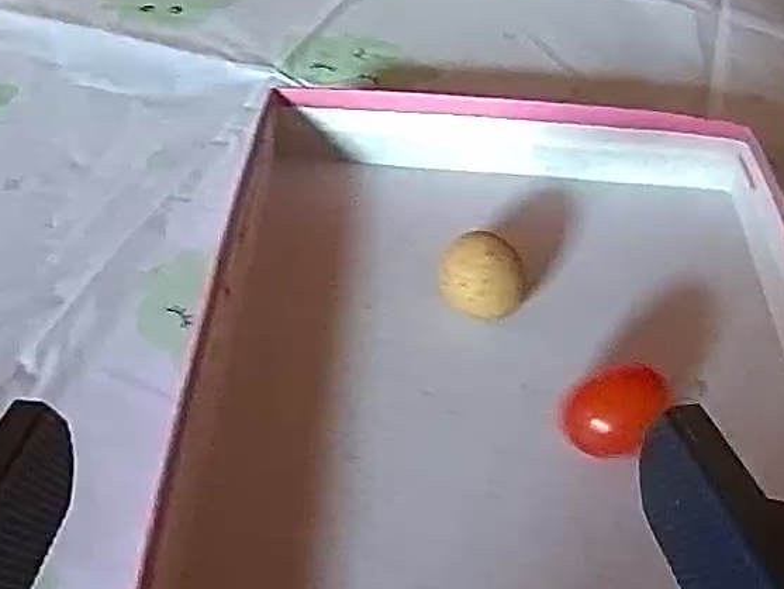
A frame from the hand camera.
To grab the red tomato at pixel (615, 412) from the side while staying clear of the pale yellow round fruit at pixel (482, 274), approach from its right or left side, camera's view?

right

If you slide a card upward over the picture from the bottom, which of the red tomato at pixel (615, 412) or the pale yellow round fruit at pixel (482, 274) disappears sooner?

the red tomato

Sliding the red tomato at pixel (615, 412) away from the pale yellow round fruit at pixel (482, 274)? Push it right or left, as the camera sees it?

right

